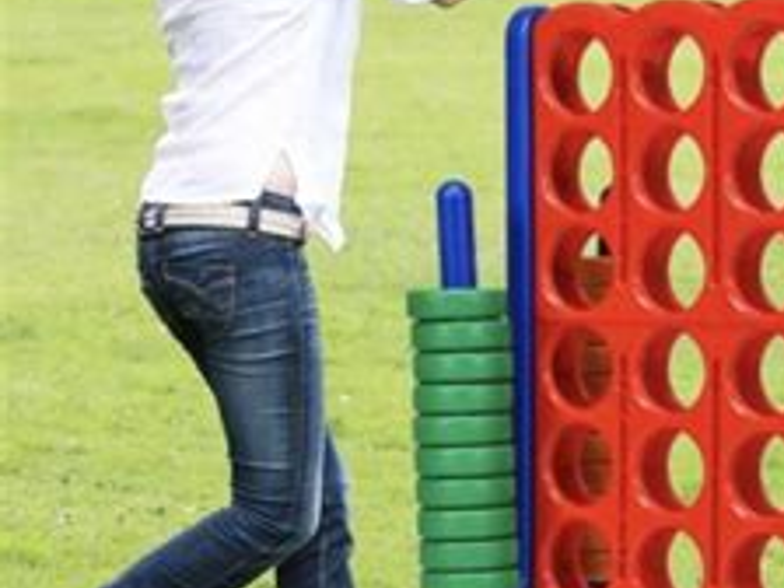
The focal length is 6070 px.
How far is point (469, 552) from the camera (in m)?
11.10
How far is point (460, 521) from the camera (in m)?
11.09
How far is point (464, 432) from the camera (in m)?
11.05
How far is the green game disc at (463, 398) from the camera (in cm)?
1106.3
